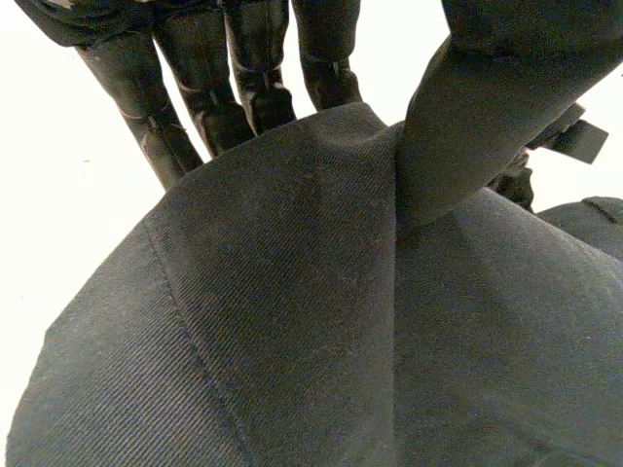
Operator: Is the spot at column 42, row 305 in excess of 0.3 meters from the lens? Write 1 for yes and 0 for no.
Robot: 1
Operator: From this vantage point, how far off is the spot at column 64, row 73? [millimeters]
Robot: About 648 millimeters
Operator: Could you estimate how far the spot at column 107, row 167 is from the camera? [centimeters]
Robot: About 66.4 centimeters
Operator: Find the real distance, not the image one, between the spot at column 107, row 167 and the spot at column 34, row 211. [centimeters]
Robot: About 13.2 centimeters
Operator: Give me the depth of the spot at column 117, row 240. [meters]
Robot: About 0.656 meters
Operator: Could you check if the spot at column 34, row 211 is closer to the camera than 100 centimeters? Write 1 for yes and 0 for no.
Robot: 1
